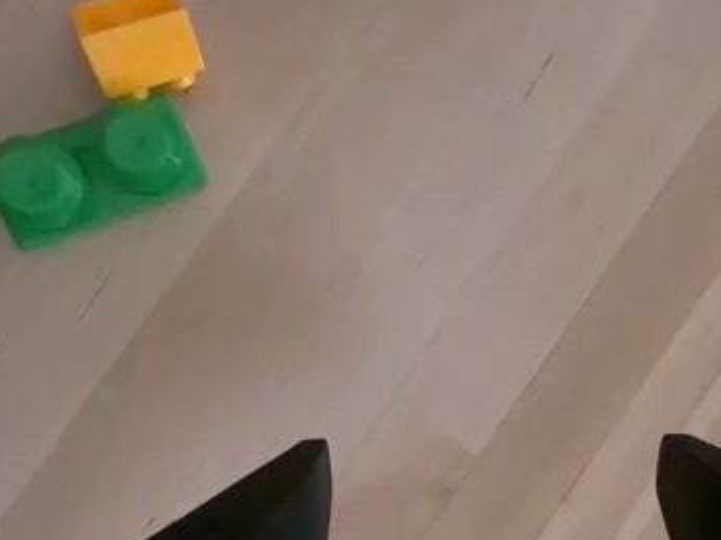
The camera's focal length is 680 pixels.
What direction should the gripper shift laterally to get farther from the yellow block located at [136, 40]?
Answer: Right.
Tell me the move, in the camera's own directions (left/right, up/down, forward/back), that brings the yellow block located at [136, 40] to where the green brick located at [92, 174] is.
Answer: 1.5cm to the left / 3.9cm down / 0.5cm forward.
